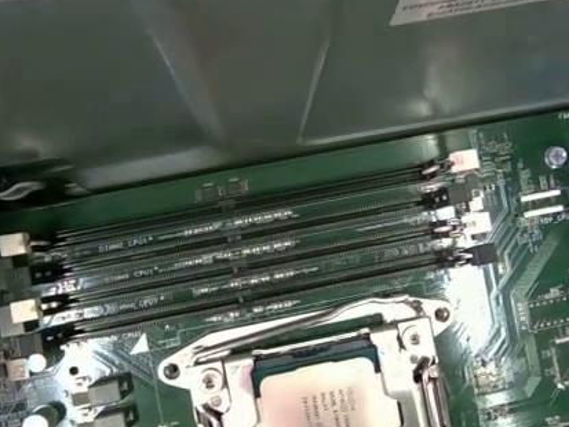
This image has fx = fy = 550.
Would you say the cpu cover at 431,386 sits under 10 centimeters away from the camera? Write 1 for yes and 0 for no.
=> 0
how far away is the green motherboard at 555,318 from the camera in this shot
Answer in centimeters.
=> Approx. 19 centimeters.
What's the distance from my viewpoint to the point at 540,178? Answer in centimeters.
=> Approx. 19 centimeters.
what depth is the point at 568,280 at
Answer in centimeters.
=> Approx. 19 centimeters.
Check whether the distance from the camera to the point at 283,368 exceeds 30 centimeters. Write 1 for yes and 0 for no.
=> 0
